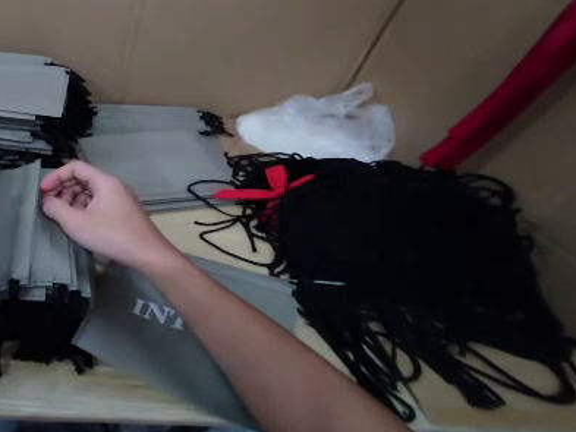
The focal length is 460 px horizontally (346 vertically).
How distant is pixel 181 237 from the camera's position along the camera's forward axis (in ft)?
1.728

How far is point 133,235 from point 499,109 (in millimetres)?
422

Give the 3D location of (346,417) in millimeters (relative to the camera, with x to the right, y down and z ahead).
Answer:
(26, 163, 364)

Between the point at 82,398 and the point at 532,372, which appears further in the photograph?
the point at 532,372

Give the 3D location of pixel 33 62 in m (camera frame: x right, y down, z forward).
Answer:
(-0.303, -0.263, 0.511)

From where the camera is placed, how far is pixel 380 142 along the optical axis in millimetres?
756

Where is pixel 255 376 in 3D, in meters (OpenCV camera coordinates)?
(-0.026, 0.145, 0.367)

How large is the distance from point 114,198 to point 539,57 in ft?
1.428

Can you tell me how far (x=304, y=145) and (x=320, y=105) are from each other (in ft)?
0.254

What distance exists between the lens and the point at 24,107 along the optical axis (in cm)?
40.2

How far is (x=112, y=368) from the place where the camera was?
14.50 inches

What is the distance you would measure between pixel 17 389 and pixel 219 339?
158 mm

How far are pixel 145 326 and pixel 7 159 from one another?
0.267m

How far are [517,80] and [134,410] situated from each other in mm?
527

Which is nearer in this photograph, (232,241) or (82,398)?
(82,398)

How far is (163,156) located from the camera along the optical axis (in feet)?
2.020

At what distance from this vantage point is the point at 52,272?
1.079ft

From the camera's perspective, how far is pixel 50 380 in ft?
1.128

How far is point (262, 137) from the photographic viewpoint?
750 millimetres

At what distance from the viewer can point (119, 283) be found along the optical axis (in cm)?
43.3
